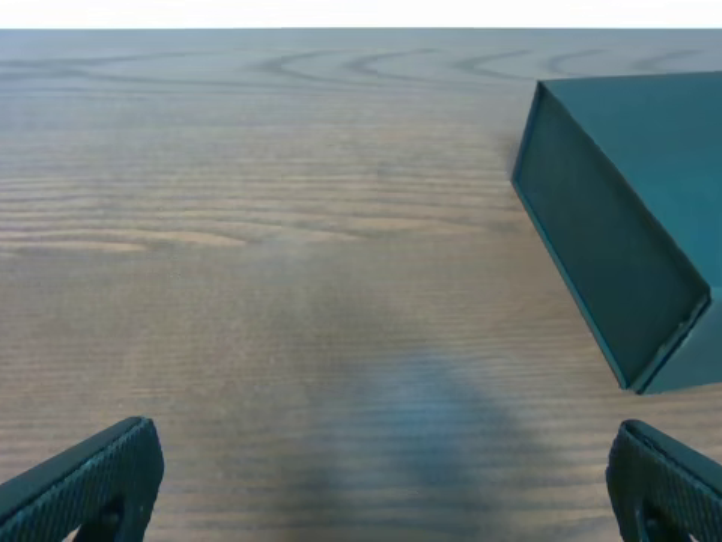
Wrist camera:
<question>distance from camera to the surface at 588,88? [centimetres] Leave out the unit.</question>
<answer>28.9</answer>
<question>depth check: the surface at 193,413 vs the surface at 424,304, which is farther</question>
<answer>surface at 424,304</answer>
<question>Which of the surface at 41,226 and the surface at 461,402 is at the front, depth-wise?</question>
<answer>surface at 461,402</answer>
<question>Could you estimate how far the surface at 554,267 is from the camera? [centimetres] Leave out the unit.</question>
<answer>30.5</answer>
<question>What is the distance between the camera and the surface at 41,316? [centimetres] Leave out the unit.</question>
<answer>27.7</answer>
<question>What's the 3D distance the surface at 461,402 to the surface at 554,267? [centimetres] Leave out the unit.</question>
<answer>11.8</answer>
